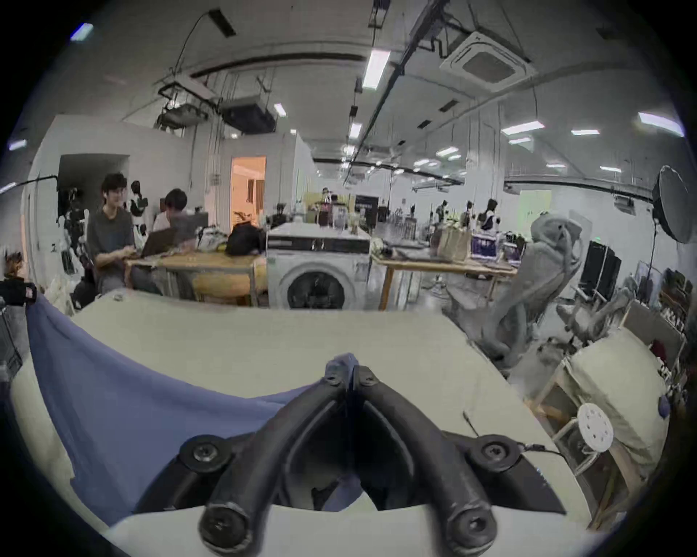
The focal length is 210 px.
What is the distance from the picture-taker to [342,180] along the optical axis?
6.979 metres

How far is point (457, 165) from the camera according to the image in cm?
577.8

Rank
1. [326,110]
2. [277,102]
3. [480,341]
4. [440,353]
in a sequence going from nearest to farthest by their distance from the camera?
1. [440,353]
2. [480,341]
3. [277,102]
4. [326,110]

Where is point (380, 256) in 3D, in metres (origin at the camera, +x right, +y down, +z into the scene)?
(0.187, -0.132, 1.197)

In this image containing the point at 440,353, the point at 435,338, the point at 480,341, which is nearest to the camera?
the point at 440,353

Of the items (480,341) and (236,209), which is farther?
(236,209)

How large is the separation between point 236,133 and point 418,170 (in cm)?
648.4

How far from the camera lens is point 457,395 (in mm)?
472

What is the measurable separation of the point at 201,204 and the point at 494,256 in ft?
20.969

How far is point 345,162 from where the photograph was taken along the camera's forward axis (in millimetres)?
6723

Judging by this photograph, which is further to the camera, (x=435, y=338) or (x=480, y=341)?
(x=480, y=341)

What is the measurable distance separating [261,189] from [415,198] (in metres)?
5.557

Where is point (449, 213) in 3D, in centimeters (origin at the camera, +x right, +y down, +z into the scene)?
(325.1, -210.3, 588.8)

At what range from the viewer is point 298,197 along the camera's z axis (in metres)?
6.153

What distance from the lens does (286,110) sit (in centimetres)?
537.7

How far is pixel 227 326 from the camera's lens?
27.83 inches

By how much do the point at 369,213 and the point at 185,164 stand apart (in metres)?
6.297

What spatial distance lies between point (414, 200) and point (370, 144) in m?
2.710

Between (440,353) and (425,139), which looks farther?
(425,139)

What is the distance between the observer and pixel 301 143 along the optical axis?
5423mm

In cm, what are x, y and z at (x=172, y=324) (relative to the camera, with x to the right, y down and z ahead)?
(-71.9, 18.7, 63.1)

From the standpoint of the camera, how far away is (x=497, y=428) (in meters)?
0.345

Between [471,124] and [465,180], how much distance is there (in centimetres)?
191.8
